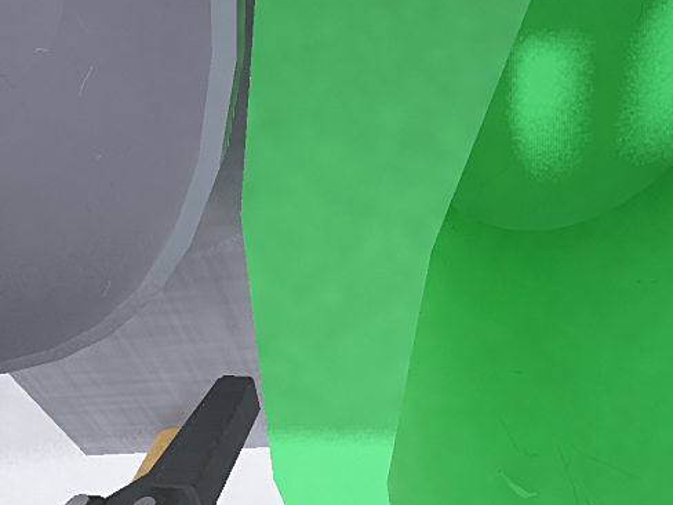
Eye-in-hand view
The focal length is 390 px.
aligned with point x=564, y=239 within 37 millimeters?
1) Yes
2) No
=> 2)
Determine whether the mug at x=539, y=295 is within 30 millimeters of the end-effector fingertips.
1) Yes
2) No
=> 2)
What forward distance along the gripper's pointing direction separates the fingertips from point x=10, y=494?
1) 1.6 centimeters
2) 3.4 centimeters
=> 2)
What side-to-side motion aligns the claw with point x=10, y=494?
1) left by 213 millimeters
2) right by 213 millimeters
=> 1)
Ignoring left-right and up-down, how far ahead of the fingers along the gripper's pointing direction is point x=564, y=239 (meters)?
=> 0.011 meters
